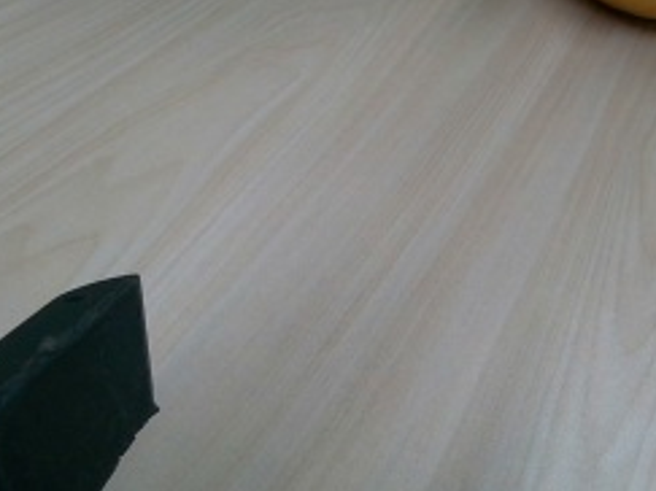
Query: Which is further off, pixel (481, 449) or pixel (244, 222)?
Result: pixel (244, 222)
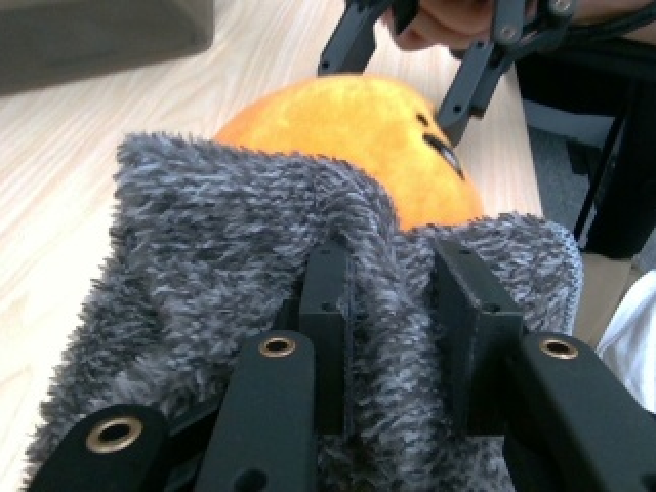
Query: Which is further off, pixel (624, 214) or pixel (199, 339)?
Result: pixel (624, 214)
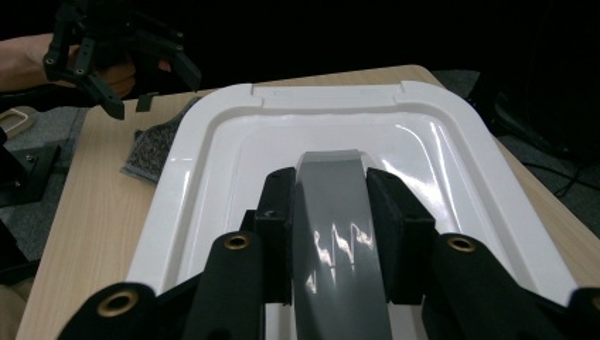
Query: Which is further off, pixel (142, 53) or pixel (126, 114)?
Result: pixel (126, 114)
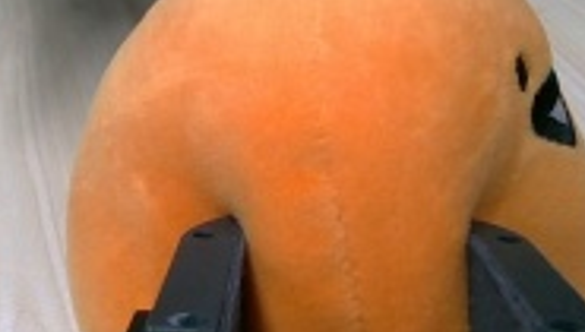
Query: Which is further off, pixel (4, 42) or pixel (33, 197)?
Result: pixel (4, 42)
